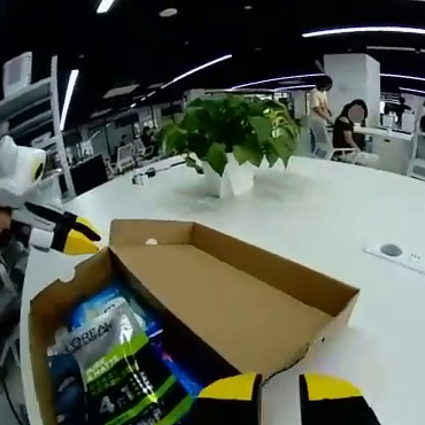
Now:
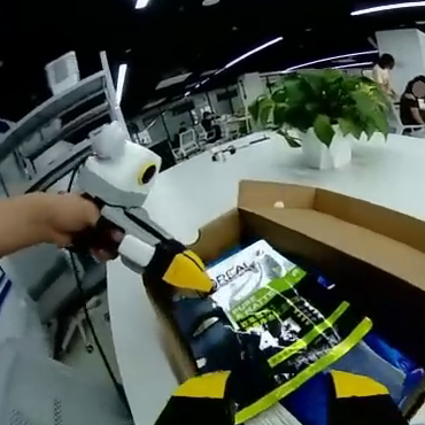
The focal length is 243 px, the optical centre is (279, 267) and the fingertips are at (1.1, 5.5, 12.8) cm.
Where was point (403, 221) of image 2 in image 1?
[268, 260]
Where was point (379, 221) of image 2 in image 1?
[247, 260]
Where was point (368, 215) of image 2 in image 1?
[237, 254]
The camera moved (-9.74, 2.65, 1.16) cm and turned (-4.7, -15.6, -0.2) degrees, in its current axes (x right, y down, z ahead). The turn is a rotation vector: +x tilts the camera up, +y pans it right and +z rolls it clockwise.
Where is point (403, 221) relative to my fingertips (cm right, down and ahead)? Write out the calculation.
Match in image 1: (268, 260)
Lens distortion: too large to triangulate
Depth: about 28.7 cm
Right of the camera: about 16.5 cm
Down from the camera: about -6.2 cm
Offset = (right, down, depth) - fingertips = (16.5, -6.2, 28.7) - (1.1, 5.5, 12.8) = (15.4, -11.7, 15.9) cm
Between the fingers? no
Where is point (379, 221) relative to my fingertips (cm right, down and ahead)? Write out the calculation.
Match in image 1: (247, 260)
Lens distortion: too large to triangulate
Depth: about 31.5 cm
Right of the camera: about 14.1 cm
Down from the camera: about -6.6 cm
Offset = (right, down, depth) - fingertips = (14.1, -6.6, 31.5) - (1.1, 5.5, 12.8) = (13.0, -12.1, 18.7) cm
Between the fingers? no
